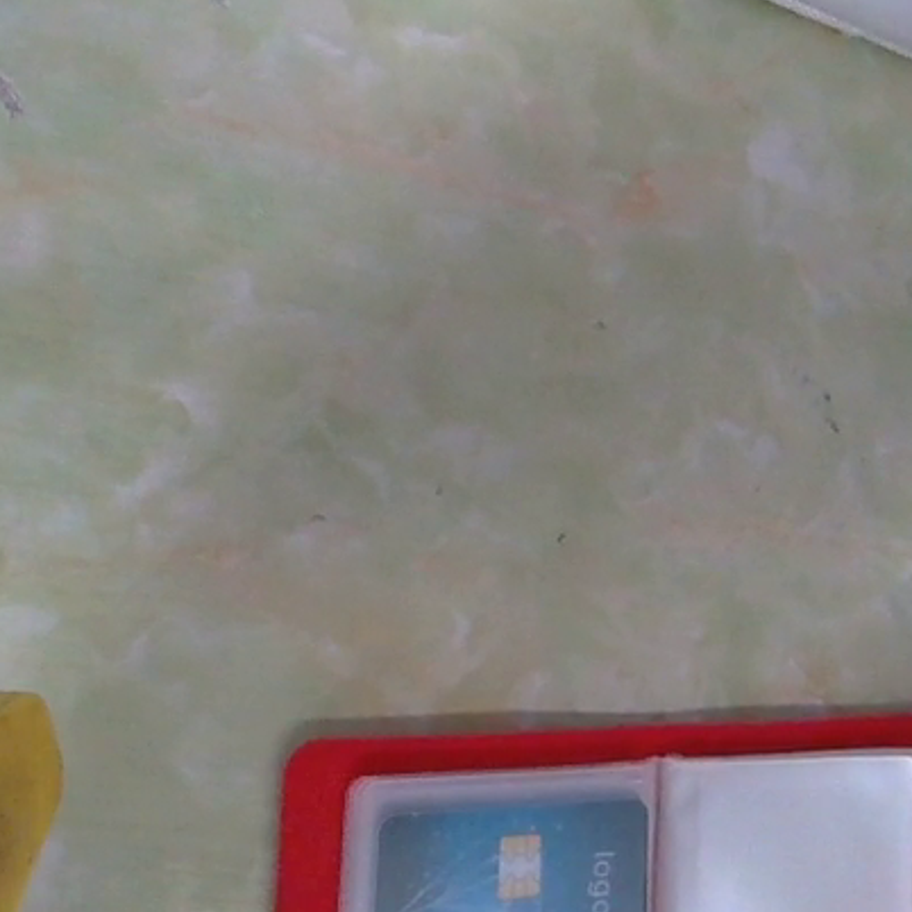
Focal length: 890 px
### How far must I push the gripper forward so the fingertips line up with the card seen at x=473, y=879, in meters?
0.029 meters

